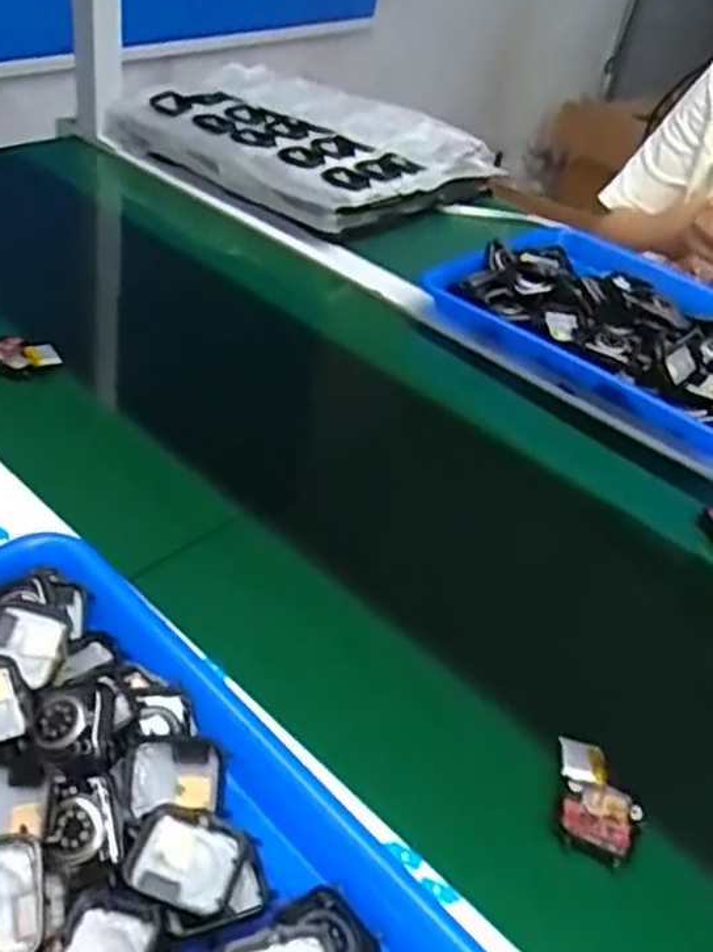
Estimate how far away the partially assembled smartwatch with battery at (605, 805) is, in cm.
40.1
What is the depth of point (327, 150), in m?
0.97
